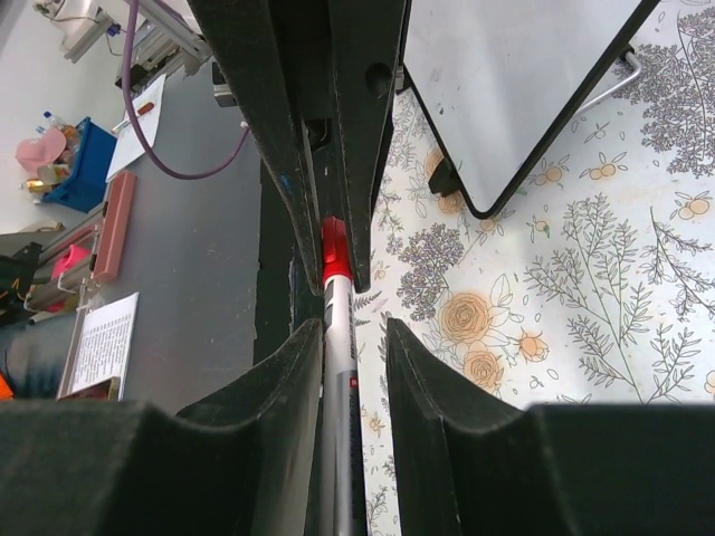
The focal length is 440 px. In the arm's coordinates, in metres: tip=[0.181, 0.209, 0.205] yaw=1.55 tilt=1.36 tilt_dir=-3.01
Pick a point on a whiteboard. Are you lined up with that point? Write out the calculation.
Whiteboard: at (495, 66)
Where the gripper would land if it went straight down: (353, 329)
Error right in the picture ≈ 0.039 m
Error up in the picture ≈ 0.213 m
Picture right, in the arm's axes = (cos(yaw), sin(yaw)) = (cos(1.55), sin(1.55)) = (0.021, 1.000)
Picture up, in the arm's axes = (-sin(yaw), cos(yaw)) = (-1.000, 0.021)
Move = error right × picture right + error up × picture up = 0.039 × (0.021, 1.000) + 0.213 × (-1.000, 0.021) = (-0.212, 0.043) m
Goal = tip + move = (0.181, 0.209) + (-0.212, 0.043) = (-0.031, 0.252) m
Length of the move = √((-0.212)² + 0.043²) = 0.216 m
Lined up (within 0.02 m)? 0.216 ≥ 0.02, so no
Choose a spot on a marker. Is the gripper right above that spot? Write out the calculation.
Marker: at (343, 518)
Where the gripper would land if it went straight down: (353, 329)
Error right in the picture ≈ 0.020 m (measured in the arm's xy plane; from this camera angle, the point appears left of the landing spot)
Error up in the picture ≈ -0.055 m
Picture right, in the arm's axes = (cos(yaw), sin(yaw)) = (cos(1.55), sin(1.55)) = (0.021, 1.000)
Picture up, in the arm's axes = (-sin(yaw), cos(yaw)) = (-1.000, 0.021)
Move = error right × picture right + error up × picture up = 0.020 × (0.021, 1.000) + (-0.055) × (-1.000, 0.021) = (0.055, 0.019) m
Goal = tip + move = (0.181, 0.209) + (0.055, 0.019) = (0.236, 0.228) m
Length of the move = √(0.055² + 0.019²) = 0.058 m
Lined up (within 0.02 m)? 0.058 ≥ 0.02, so no
